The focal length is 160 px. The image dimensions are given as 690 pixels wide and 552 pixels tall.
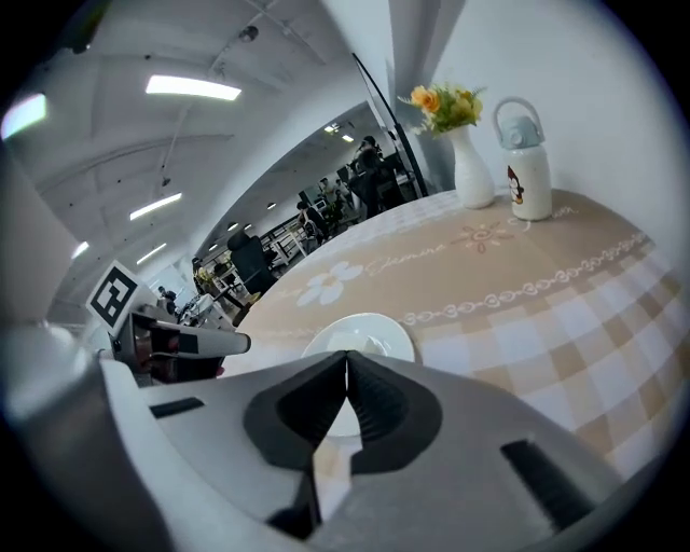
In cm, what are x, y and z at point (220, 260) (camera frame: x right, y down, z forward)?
(-323.6, -26.4, 359.8)

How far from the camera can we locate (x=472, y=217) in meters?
0.310

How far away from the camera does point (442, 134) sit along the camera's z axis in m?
0.282

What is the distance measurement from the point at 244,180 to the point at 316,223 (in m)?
1.938

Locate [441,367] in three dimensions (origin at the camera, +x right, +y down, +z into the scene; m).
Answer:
(0.091, 0.091, 0.127)

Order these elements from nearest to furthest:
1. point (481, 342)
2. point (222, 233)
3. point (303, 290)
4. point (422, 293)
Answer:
point (481, 342), point (422, 293), point (303, 290), point (222, 233)

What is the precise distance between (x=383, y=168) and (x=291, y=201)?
3.147 m

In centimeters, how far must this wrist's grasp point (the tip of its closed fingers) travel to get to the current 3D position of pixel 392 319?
12.5

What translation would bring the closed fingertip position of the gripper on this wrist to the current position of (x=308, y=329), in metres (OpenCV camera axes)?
(-0.059, 0.053, 0.173)

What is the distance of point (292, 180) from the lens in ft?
11.777

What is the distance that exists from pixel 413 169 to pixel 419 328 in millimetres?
1042

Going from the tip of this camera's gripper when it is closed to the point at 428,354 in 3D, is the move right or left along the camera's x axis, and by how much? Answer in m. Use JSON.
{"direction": "right", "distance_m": 0.092}

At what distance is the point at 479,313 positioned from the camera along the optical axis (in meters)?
0.147

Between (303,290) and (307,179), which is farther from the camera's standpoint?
(307,179)

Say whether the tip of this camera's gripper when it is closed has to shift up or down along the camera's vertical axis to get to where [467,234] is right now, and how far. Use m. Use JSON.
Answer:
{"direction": "up", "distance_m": 0.124}

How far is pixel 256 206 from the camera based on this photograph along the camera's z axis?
3740 mm

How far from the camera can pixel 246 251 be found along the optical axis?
149.7 cm

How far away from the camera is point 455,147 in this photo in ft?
0.947

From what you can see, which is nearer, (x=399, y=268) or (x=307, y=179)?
(x=399, y=268)

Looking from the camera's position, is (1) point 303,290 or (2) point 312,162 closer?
(1) point 303,290

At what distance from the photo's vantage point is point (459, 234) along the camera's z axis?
0.287 m

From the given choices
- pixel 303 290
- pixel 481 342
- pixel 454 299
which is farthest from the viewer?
pixel 303 290

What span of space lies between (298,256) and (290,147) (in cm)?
247.5

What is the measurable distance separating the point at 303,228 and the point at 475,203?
383.5 centimetres

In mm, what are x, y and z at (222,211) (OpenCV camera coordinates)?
(-3041, -1457, 3333)

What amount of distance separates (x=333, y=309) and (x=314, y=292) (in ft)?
0.379

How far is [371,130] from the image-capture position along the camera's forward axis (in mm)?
3150
